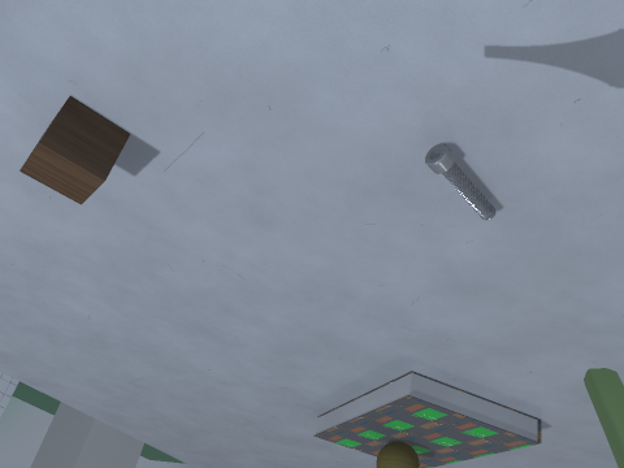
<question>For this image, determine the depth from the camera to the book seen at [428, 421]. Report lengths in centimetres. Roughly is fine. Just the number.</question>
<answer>51</answer>
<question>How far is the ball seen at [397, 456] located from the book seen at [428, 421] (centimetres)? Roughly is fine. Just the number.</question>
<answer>7</answer>
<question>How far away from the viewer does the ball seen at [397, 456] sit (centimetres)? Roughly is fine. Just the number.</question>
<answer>56</answer>
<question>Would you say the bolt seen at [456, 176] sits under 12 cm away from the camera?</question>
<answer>nope</answer>
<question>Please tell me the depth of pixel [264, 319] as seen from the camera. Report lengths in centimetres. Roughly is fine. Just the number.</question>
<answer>46</answer>
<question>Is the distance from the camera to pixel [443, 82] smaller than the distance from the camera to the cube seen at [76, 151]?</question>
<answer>yep</answer>
